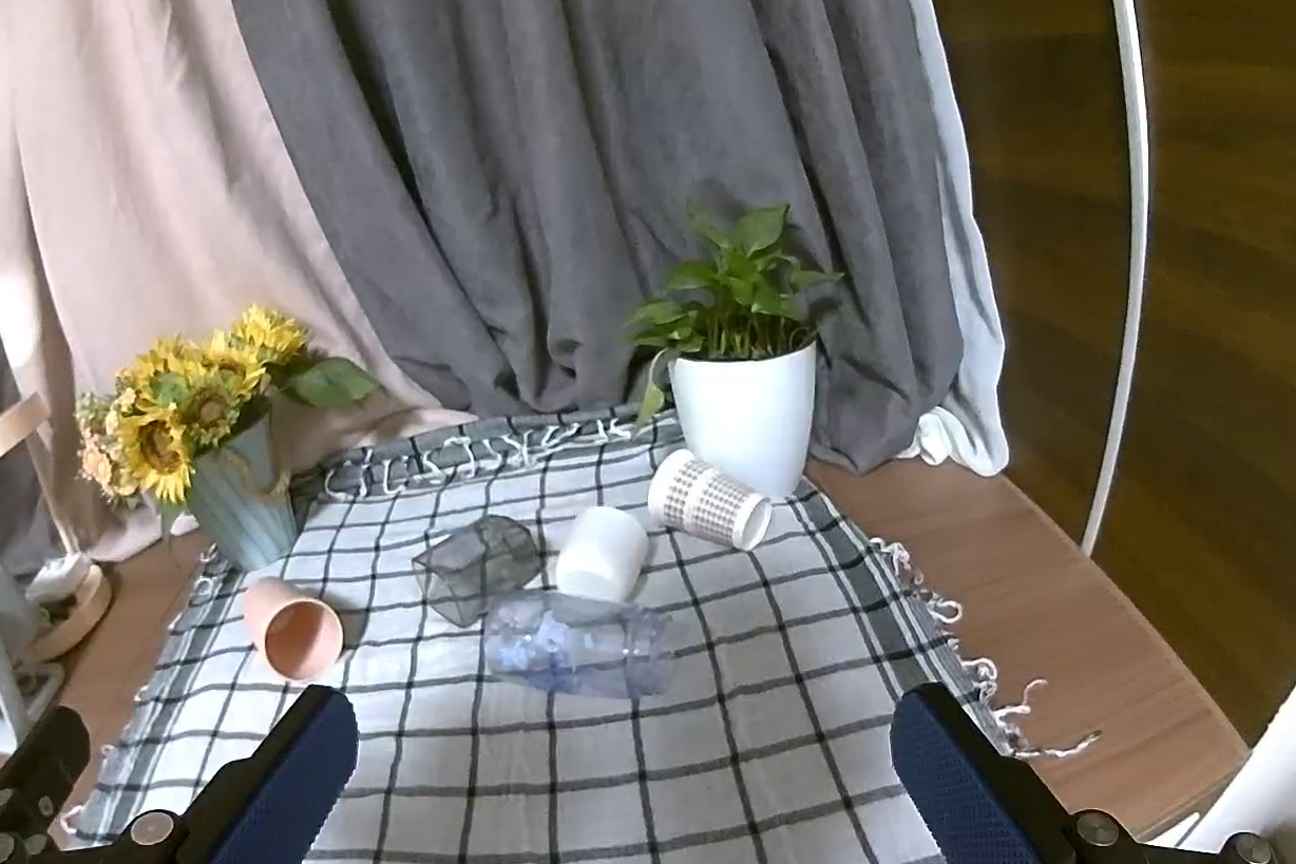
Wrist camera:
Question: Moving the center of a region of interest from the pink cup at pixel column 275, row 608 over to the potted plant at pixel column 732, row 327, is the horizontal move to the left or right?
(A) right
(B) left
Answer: A

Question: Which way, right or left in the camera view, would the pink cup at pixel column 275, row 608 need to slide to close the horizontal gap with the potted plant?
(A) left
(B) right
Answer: B

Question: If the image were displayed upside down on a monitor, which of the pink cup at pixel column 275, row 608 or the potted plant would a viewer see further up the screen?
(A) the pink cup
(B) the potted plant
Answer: A

